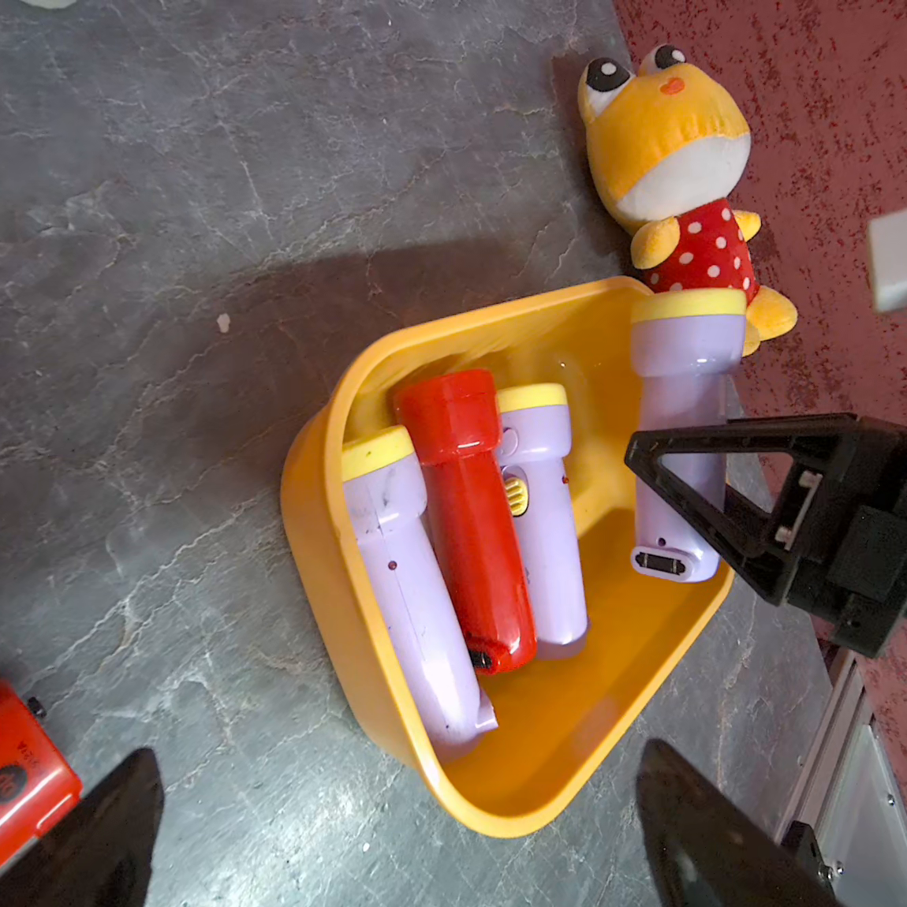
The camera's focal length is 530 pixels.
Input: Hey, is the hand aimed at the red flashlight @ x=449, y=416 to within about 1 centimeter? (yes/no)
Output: No.
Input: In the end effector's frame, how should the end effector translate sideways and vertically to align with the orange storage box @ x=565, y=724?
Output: Right 6.8 centimeters, down 9.8 centimeters.
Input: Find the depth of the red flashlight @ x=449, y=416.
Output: 21.6 centimeters.
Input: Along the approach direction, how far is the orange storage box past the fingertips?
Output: 8.8 centimeters.
